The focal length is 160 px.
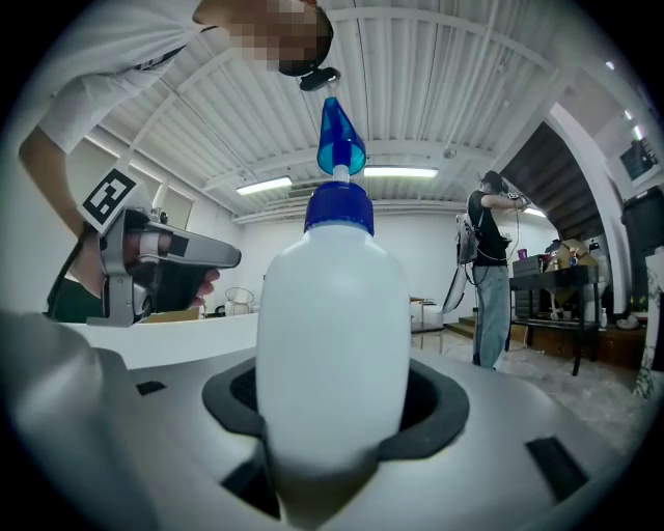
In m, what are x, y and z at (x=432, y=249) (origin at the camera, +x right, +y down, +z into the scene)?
(2.167, -0.344, 3.092)

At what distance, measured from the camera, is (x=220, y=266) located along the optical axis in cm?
14.3

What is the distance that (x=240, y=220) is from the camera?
3629 millimetres

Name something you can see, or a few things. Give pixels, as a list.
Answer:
- bottle (333, 322)

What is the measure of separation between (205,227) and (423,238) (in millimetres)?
4901

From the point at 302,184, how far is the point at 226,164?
4.851 ft

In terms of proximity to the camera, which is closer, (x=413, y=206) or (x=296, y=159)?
(x=296, y=159)

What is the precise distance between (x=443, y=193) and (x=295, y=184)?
10.346 feet

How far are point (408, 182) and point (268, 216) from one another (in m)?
3.180

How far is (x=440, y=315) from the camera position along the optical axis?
7.358 ft

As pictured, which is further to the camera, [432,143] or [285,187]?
[285,187]

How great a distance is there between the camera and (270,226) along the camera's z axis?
3.889 meters

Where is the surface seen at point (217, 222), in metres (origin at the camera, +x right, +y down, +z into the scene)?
(-2.813, -1.039, 3.233)

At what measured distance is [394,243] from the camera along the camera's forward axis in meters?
3.275

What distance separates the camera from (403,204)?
115.28 inches

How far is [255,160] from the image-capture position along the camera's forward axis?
7.382 feet

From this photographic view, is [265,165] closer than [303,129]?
No

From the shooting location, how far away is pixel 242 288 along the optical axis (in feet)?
12.094
